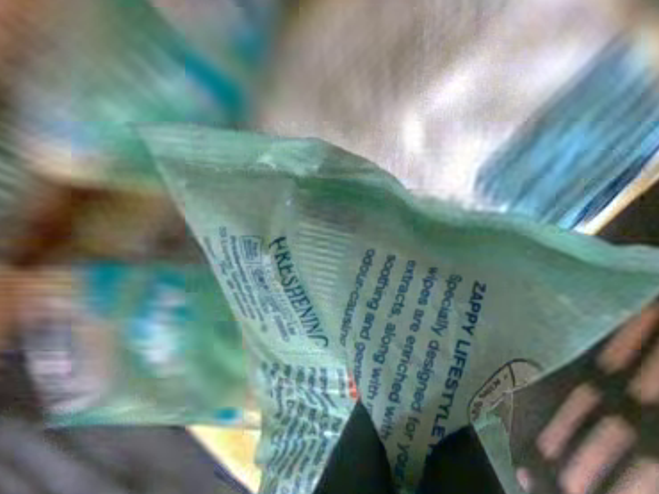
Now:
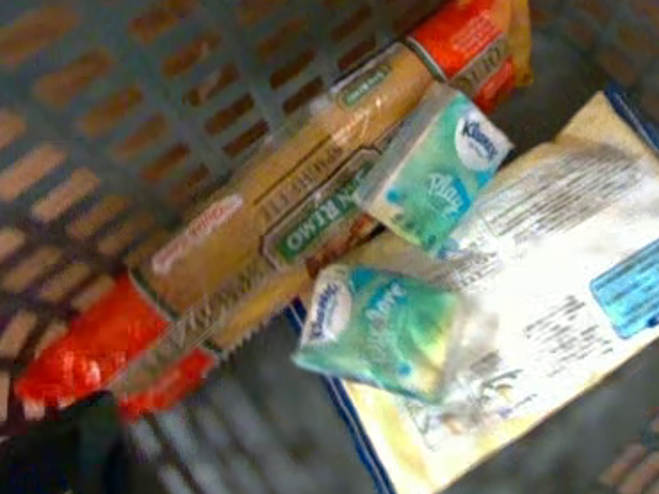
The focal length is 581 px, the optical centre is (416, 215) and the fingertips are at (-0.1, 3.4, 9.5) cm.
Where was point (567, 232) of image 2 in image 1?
[418, 92]
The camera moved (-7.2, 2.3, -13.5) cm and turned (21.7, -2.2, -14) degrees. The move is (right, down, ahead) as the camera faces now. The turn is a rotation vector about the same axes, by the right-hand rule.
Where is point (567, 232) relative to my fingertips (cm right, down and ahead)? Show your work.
In image 1: (418, 92)
Lens distortion: small
Corrected for the turn = (418, 92) rotated by (-21.7, 2.2, 14) degrees = (443, 320)
Shift in x = 443 - 567 = -124 px
Pixels from centre = 443 - 416 = 27 px
Depth = (focal length * move right - pixels from centre * move ahead) / shift = (581 * (-7.2) - 27 * (-13.5)) / (-124) = (-4183.2 - (-364.5)) / (-124) = -3818.7 / (-124) = 30.8 cm
Right of the camera = (x - centre x) * depth / focal length = (567 - 416) * 30.8 / 581 = 8.0 cm
Down from the camera = (y - centre y) * depth / focal length = (232 - 215) * 30.8 / 581 = 0.9 cm
From the fingertips = (right, down, depth) - fingertips = (8.0, 0.9, 30.8) - (-0.1, 3.4, 9.5) = (8.1, -2.5, 21.3) cm
Would the fingertips close on that exact spot? no
